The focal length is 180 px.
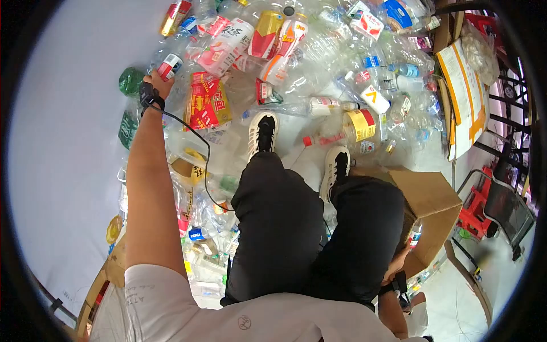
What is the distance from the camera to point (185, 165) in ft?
1.808

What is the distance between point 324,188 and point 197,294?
45.25 inches

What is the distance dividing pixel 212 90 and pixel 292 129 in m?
0.315

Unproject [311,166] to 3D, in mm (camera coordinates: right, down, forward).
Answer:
(139, 4, 688)

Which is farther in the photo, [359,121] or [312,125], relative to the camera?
[312,125]

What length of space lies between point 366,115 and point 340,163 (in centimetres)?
20.3

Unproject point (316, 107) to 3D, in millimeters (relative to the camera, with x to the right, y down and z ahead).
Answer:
(132, -188, 541)

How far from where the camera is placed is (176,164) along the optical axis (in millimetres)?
535

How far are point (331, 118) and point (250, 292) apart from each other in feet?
1.976

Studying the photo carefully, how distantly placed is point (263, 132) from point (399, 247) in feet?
1.733

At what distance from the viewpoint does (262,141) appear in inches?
21.36

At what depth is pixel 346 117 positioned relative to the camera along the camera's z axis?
617mm

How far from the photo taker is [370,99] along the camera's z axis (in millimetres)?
502

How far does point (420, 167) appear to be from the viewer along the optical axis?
752mm

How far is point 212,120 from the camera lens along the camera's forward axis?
0.428 meters

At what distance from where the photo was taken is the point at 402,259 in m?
0.328

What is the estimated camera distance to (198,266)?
83.3 centimetres

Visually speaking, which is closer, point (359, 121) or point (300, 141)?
point (359, 121)

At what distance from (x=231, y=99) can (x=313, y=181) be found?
1.491 feet

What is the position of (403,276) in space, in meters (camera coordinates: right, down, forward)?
(0.347, 0.304, 0.309)
